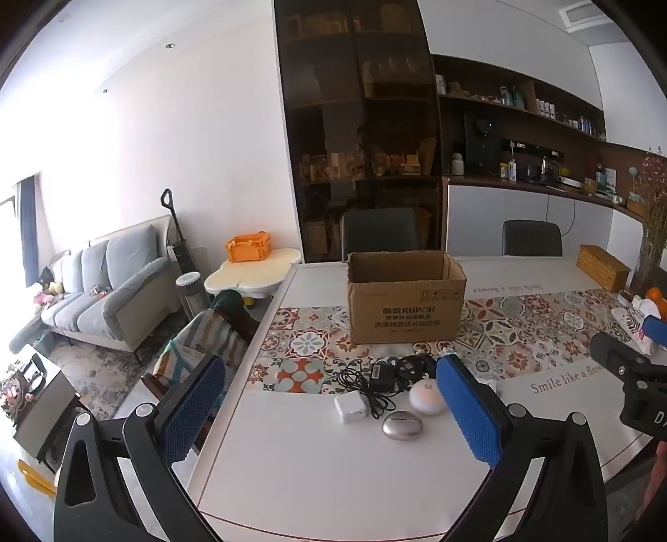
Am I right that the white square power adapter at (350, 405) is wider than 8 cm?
Nope
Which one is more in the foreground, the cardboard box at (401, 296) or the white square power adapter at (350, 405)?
The white square power adapter
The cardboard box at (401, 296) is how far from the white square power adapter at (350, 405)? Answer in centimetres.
21.6 cm
